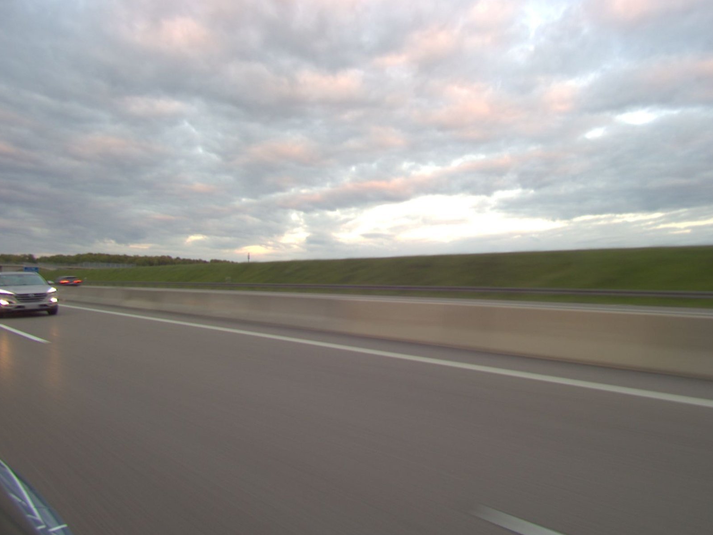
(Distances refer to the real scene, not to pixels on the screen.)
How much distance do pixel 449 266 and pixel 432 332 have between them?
28.4 meters

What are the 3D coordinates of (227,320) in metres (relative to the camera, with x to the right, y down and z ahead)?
(-4.00, 1.61, 14.13)

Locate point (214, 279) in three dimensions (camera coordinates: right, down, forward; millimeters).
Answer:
(-18822, 1598, 60429)

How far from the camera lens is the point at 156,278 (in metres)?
74.3

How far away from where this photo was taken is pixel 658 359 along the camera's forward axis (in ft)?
20.1

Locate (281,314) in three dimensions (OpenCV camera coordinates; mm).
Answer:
(-2071, 1254, 12436)

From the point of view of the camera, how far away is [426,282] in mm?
35529

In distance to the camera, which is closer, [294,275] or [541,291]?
[541,291]

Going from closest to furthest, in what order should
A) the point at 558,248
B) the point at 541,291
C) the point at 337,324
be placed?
the point at 337,324 < the point at 541,291 < the point at 558,248

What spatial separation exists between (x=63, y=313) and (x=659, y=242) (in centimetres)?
3295

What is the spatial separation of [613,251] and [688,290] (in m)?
6.33

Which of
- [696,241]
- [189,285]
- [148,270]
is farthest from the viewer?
[148,270]

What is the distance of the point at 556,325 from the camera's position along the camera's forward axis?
23.9ft

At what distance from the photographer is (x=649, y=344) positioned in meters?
6.30

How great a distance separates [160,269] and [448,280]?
59792 millimetres

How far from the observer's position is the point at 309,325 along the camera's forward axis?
11.5 m

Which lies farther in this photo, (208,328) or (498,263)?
(498,263)

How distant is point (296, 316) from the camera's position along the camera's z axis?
39.4 feet

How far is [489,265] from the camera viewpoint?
34146 mm

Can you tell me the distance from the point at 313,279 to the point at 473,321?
38270 millimetres

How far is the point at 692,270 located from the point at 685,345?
23.4 m

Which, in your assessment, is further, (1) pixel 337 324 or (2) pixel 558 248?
(2) pixel 558 248

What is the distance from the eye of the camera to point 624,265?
2713cm
